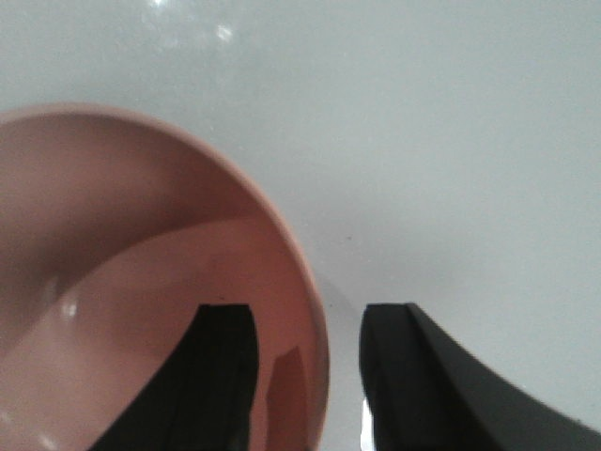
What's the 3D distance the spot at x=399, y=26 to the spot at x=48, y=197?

14.0 cm.

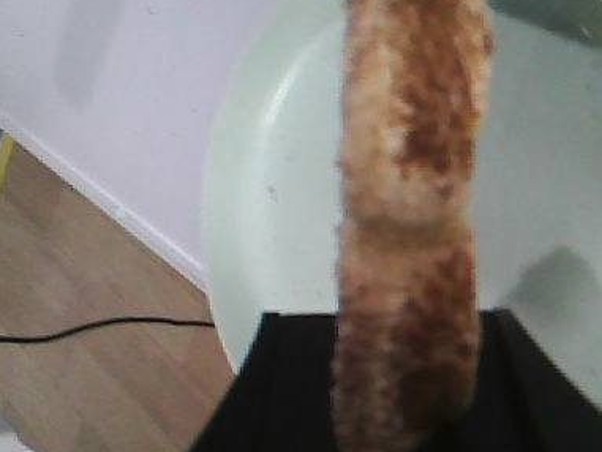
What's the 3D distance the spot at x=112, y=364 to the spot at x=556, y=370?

157.1 cm.

